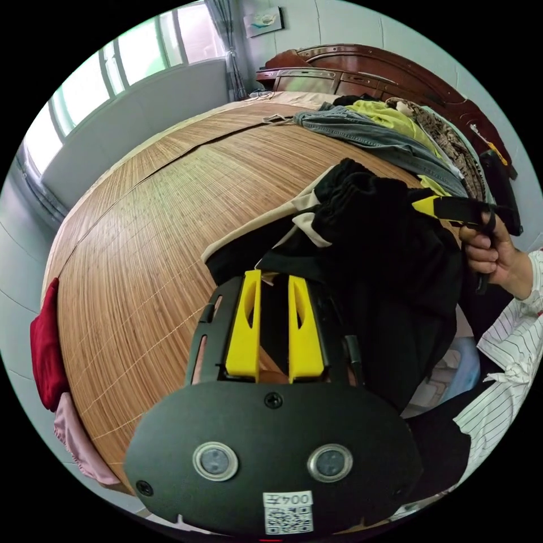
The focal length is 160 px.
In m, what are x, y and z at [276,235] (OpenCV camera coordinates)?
(0.006, -0.059, 0.225)

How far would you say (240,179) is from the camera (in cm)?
36.1

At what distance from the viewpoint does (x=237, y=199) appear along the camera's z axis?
33.0 cm

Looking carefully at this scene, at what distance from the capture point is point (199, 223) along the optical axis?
30.7 cm

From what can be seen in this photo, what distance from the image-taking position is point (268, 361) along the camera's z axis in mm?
195

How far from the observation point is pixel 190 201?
34.4cm

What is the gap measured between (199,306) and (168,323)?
0.206 ft

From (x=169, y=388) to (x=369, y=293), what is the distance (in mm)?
334

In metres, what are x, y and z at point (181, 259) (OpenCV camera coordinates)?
(-0.171, -0.031, 0.271)

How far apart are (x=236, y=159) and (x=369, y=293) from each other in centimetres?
51.0

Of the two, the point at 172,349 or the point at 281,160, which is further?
the point at 281,160

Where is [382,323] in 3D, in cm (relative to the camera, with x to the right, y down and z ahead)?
(16.1, 6.9, 19.5)

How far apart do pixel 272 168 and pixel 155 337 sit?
470 mm

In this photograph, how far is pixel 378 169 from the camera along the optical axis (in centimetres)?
37.2

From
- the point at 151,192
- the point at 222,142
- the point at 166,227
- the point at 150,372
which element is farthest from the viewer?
the point at 222,142

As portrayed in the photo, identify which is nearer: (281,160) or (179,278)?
(179,278)

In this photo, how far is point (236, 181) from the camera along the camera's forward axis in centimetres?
36.0

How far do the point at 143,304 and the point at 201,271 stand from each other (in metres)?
0.13

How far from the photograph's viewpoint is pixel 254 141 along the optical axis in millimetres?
469

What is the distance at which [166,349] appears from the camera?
0.20 metres

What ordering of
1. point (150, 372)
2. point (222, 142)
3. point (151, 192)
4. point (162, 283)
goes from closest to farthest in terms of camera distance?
point (150, 372)
point (162, 283)
point (151, 192)
point (222, 142)

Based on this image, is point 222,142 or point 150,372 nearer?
point 150,372

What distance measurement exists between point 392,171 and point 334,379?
0.63 meters
